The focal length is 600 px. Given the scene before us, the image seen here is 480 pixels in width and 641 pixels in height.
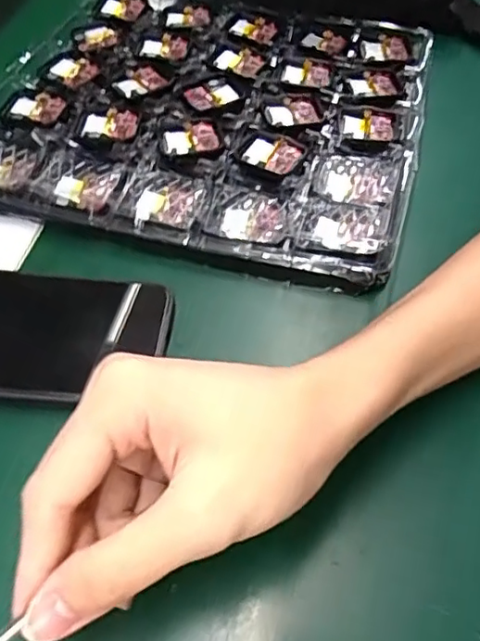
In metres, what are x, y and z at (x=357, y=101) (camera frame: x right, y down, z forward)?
(0.085, -0.159, 0.425)

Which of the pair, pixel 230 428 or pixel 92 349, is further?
pixel 92 349

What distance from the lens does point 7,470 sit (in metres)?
0.308

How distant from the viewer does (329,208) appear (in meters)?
0.373

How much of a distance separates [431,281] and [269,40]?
11.44 inches

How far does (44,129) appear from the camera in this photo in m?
0.411

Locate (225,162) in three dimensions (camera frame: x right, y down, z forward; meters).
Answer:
(-0.009, -0.104, 0.394)

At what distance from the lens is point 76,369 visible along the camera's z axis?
0.305 meters

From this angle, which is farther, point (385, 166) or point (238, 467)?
point (385, 166)

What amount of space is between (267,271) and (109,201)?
108 mm

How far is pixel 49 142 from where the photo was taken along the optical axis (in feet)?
1.343

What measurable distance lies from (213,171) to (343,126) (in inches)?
4.17

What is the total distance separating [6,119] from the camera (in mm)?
425

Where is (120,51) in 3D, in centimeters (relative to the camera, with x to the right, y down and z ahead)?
(-9.2, -21.1, 47.5)

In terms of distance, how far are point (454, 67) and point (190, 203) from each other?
0.308 metres

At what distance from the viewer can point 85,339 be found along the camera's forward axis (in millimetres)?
316

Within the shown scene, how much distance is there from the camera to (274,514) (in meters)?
0.217

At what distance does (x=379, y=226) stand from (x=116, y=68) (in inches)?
9.72

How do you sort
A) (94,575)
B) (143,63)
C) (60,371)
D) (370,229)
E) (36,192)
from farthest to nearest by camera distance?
(143,63) → (36,192) → (370,229) → (60,371) → (94,575)

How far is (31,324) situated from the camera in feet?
1.060

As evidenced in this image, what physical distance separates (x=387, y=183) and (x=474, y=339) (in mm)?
150

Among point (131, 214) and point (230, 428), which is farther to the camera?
point (131, 214)

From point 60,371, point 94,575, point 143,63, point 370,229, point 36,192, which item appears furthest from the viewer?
point 143,63
